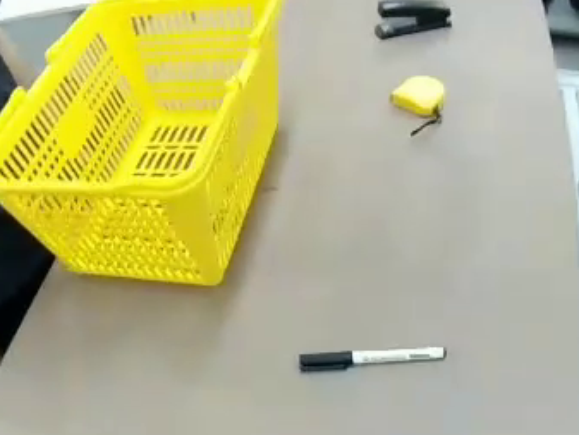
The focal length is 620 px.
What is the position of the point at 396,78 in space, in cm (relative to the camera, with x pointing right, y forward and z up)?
(15.0, 85.9, 19.8)

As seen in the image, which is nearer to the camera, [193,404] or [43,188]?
[43,188]

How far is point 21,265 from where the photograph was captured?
87.4 centimetres

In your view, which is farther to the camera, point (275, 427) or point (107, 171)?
point (107, 171)

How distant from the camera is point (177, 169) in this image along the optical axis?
0.783m

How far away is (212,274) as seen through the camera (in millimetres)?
621

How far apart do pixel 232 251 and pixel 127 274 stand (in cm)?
11.8

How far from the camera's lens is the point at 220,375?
0.578 meters

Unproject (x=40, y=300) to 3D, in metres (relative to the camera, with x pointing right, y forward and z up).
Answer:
(-0.288, 0.675, -0.091)

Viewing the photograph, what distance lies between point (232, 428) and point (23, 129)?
0.381 m

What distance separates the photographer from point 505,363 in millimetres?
545

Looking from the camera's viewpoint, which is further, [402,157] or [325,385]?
[402,157]

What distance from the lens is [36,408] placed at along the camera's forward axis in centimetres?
57.7

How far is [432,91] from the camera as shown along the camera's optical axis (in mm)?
792

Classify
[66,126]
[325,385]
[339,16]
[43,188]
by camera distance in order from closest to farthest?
[43,188] → [325,385] → [66,126] → [339,16]

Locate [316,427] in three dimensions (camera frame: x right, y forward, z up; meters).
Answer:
(0.026, 0.529, -0.185)

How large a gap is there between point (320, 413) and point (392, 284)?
158 millimetres

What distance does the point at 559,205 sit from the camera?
665 millimetres

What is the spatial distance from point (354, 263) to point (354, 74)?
343 mm

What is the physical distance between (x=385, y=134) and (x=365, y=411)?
0.374 metres

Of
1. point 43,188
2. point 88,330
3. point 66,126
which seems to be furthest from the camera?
point 66,126

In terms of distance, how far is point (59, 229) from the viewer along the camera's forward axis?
595mm

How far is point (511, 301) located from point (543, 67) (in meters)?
0.419
